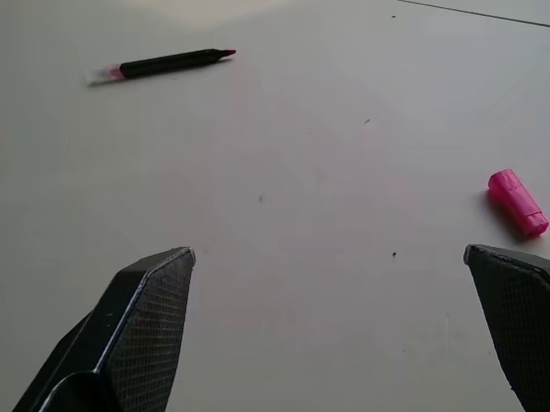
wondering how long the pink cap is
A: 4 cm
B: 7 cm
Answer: A
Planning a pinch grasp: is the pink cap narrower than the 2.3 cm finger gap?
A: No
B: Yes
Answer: B
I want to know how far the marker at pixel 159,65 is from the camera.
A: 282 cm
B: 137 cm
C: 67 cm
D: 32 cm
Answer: D
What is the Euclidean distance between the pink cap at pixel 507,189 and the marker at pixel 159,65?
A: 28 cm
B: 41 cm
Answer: A
